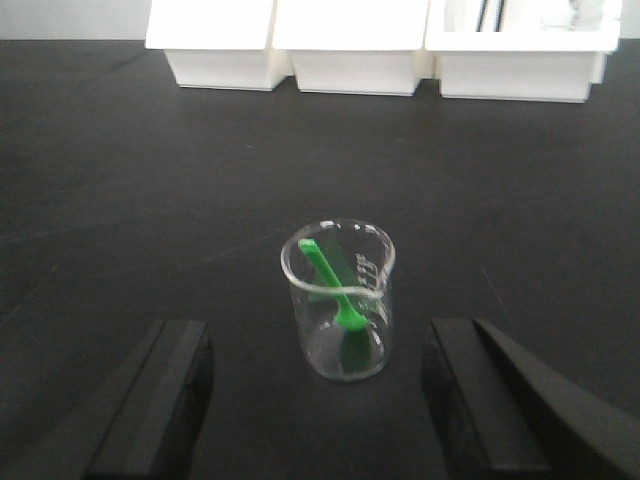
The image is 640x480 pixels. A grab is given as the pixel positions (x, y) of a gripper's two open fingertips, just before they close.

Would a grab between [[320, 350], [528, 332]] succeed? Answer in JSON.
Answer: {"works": false, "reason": "finger_hits_object"}

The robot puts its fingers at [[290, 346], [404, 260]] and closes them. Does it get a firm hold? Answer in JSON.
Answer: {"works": true}

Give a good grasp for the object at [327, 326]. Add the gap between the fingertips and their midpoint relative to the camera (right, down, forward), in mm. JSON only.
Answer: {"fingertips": [[264, 301], [419, 285]], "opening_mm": 73, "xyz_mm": [11, 33, 232]}

